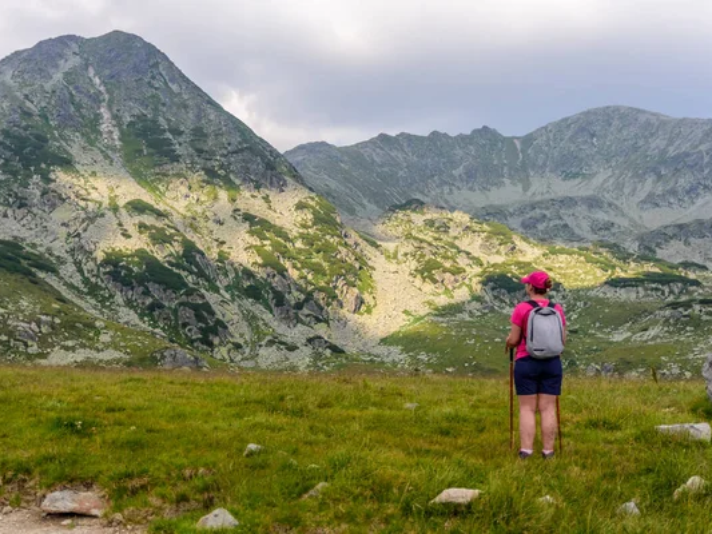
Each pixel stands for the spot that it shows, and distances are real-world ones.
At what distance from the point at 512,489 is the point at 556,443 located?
4463 mm

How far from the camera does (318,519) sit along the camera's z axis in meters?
7.36

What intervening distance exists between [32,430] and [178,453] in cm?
462

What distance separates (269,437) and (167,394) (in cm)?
719

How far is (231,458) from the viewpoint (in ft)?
33.1

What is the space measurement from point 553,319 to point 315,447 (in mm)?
5534

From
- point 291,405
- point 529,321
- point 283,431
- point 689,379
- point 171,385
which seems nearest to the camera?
point 529,321

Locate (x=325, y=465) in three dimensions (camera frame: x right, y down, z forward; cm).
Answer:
(-56, 359, 890)

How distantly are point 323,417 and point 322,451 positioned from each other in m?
3.56

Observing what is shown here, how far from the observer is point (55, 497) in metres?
8.93

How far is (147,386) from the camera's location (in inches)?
743

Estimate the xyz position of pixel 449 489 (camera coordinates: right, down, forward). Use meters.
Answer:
(1.38, 3.30, 7.34)

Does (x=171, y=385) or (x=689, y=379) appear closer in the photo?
(x=171, y=385)

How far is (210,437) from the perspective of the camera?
11.5 m

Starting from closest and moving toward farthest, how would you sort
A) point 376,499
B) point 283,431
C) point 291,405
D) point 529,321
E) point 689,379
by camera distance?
point 376,499
point 529,321
point 283,431
point 291,405
point 689,379

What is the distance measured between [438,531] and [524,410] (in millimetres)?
3995

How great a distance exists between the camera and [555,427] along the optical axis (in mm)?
9751

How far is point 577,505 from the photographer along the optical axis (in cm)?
715

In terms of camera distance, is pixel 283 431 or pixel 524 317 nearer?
pixel 524 317

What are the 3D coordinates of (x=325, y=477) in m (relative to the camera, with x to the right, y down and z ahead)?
(-0.54, 3.66, 8.55)

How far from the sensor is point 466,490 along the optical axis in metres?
7.21

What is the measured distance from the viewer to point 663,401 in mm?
15658

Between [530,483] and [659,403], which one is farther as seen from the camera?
[659,403]
